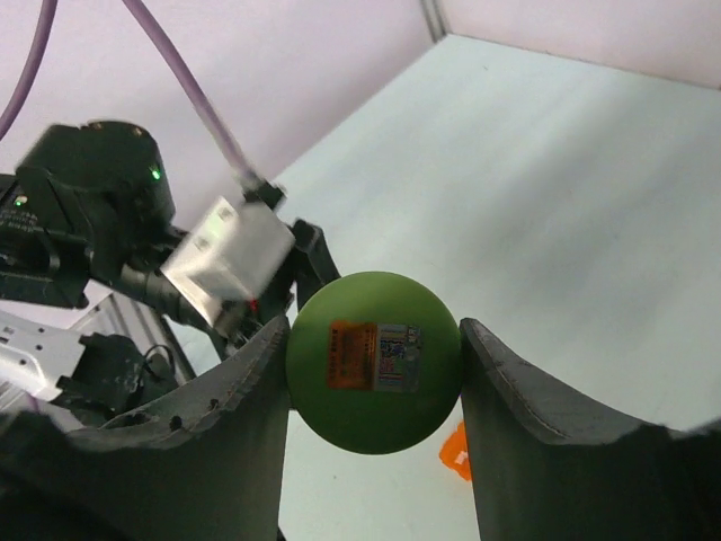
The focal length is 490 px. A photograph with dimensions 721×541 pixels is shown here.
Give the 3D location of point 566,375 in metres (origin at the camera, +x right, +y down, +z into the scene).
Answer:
(0.192, 0.098, 0.441)

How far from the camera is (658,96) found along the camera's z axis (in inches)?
23.52

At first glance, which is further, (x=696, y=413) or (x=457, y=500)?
(x=696, y=413)

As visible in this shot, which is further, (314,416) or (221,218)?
(221,218)

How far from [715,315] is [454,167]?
0.36m

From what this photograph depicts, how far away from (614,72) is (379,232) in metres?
0.40

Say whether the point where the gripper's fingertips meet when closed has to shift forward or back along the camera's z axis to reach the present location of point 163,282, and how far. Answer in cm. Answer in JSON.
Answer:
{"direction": "forward", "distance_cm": 15.6}

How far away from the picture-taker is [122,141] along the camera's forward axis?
0.27 meters

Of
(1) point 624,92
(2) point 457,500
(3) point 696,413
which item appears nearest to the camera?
(2) point 457,500

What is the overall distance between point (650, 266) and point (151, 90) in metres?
0.70

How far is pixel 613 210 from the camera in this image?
1.723 ft

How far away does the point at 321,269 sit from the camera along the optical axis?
1.020ft

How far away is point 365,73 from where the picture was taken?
894 millimetres

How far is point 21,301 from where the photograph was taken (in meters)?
0.32

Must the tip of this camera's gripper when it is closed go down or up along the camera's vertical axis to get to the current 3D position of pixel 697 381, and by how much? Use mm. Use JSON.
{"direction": "down", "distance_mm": 76}

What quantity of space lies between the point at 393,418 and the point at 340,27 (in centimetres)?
83.8

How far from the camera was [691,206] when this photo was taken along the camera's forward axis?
0.49 metres

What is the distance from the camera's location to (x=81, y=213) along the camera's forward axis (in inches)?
10.27

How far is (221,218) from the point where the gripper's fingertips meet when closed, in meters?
0.12

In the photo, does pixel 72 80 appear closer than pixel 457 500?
No

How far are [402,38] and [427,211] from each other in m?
0.44

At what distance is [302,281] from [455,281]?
279 millimetres

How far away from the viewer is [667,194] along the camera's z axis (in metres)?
0.51

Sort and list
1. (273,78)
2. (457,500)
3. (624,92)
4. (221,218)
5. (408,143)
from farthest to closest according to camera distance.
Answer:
(273,78), (408,143), (624,92), (221,218), (457,500)

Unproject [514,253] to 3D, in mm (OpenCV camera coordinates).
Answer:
(176, -20, 546)

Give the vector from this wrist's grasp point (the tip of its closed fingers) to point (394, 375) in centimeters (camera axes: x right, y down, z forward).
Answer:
(0.3, 1.0, -2.2)

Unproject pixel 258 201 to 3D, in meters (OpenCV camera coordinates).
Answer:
(-0.050, -0.034, 0.242)
